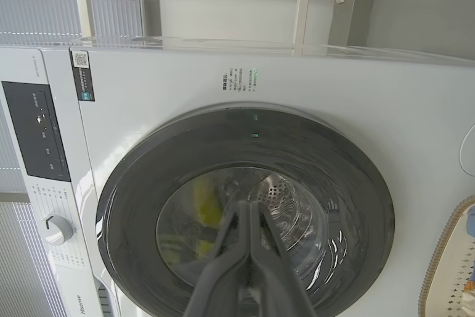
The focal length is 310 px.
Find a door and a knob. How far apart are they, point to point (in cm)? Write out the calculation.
Door: at (338, 185), depth ≈ 42.9 cm
Knob: at (58, 229), depth ≈ 49.7 cm
Offset across the image ≈ 44.5 cm
Depth offset = 49.7 - 42.9 = 6.8 cm
Straight-line distance = sqrt(offset across the image^2 + depth offset^2) = sqrt(44.5^2 + 6.8^2) = 45.0 cm
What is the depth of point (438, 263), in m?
0.479
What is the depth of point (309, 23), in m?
1.204
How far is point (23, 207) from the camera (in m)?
1.562
